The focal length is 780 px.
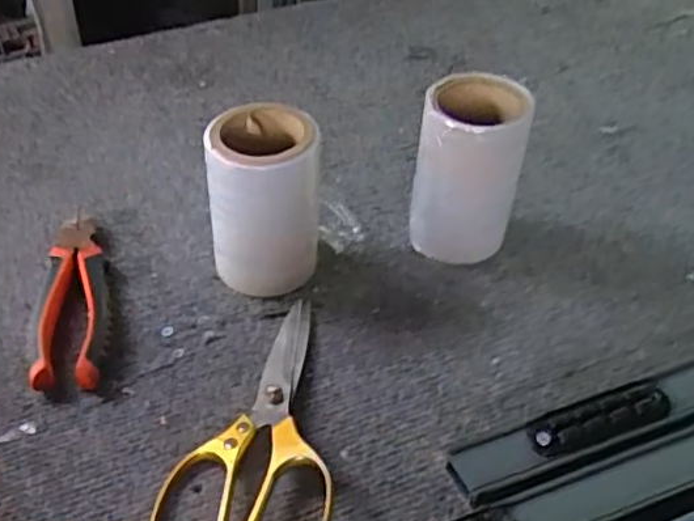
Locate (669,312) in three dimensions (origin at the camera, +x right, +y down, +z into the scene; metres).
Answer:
(0.190, 0.032, 0.494)

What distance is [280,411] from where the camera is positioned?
1.345 ft

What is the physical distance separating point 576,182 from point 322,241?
0.657 ft

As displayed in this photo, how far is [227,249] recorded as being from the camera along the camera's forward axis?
0.48m

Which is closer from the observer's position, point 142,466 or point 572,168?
point 142,466

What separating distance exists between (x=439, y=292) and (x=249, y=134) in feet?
0.50

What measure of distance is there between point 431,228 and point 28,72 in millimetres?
425

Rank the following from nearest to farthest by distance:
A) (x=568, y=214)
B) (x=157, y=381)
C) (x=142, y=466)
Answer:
1. (x=142, y=466)
2. (x=157, y=381)
3. (x=568, y=214)

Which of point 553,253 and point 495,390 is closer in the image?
point 495,390

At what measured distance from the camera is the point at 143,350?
450 millimetres

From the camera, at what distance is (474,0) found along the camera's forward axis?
797 millimetres

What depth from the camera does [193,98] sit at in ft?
2.16

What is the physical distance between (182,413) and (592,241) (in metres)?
0.29

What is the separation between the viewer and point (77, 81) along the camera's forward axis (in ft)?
2.21

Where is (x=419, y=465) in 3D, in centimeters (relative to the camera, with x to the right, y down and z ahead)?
(3.6, 10.6, 40.5)

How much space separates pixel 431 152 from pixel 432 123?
0.02 meters

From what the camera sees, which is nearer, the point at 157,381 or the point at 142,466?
the point at 142,466

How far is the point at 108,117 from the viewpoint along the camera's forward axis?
24.96 inches

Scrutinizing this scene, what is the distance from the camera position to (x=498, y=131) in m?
0.45

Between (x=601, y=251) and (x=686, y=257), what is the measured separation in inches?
2.07

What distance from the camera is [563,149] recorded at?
61.4 cm

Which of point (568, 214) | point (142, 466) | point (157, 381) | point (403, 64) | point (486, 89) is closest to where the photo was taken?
point (142, 466)

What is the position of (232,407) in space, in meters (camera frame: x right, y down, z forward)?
(-0.064, 0.081, 0.422)
